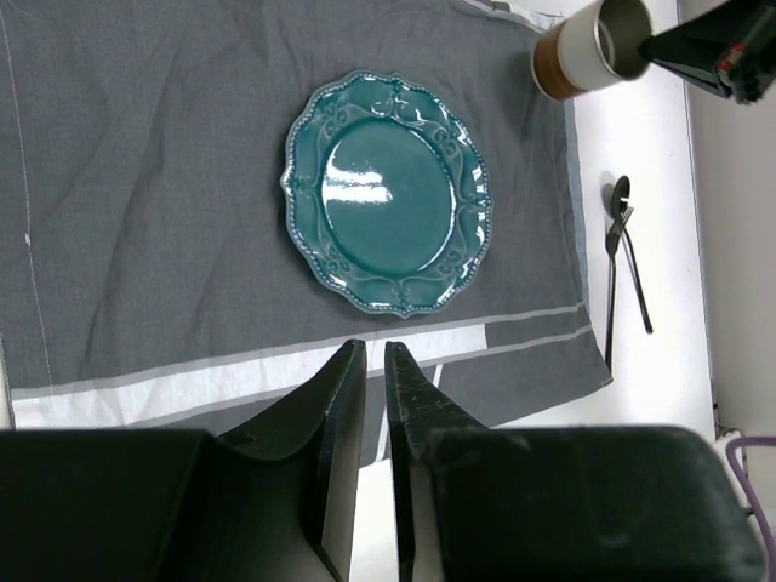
**Question:** How much farther forward along the gripper's axis is the teal plate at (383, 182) than the fingertips (cm)?
**Answer:** 25.2 centimetres

**Question:** How far are the fingers' ends from the cloth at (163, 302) (cm)?
**Answer:** 22.4 centimetres

